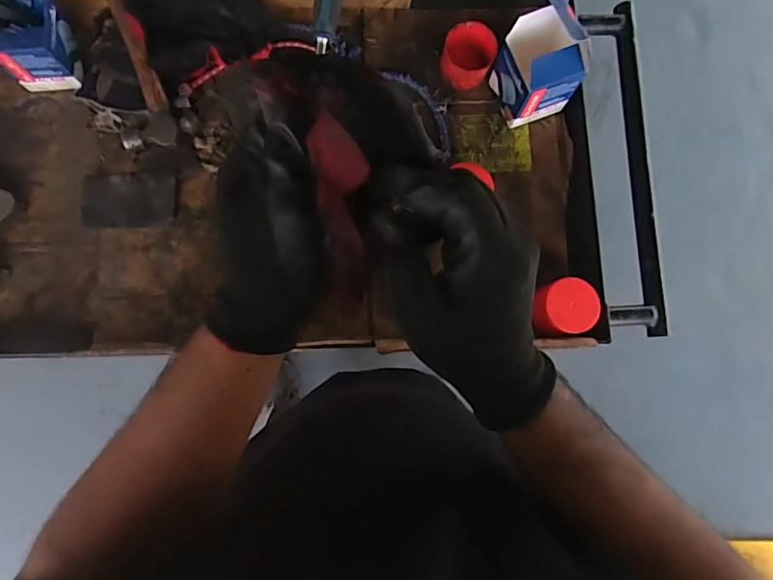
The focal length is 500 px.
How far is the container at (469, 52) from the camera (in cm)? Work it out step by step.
Edges: (468, 21), (468, 91)
True size ≈ 9.3 cm
Size in pixels = 91 − 21 = 70 px
Distance = focal length × true size ÷ size in pixels = 500 × 9.3 ÷ 70 = 66.4 cm
